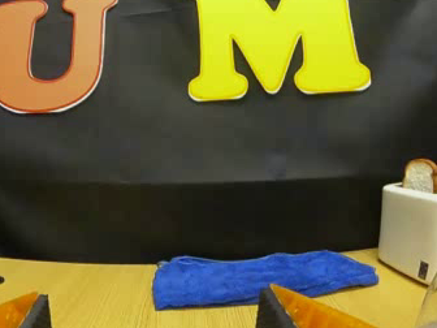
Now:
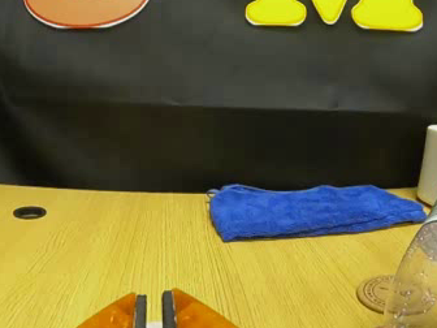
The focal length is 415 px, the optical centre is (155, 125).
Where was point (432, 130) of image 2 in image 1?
[387, 191]
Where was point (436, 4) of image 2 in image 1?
[385, 57]
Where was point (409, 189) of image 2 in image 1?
[369, 250]
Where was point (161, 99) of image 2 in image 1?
[113, 176]
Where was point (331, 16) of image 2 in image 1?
[273, 85]
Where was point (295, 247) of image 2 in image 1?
[224, 318]
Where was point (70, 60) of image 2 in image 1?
[30, 143]
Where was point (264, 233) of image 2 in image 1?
[195, 302]
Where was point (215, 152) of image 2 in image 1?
[168, 226]
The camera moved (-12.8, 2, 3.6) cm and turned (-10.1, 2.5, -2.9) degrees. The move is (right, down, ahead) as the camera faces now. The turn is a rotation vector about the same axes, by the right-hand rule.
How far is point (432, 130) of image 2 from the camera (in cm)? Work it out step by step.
In image 1: (387, 191)
Lens distortion: too large to triangulate
Estimated depth: about 61.3 cm
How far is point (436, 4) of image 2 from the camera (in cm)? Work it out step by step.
In image 1: (385, 57)
Lens distortion: too large to triangulate
Estimated depth: about 63.1 cm
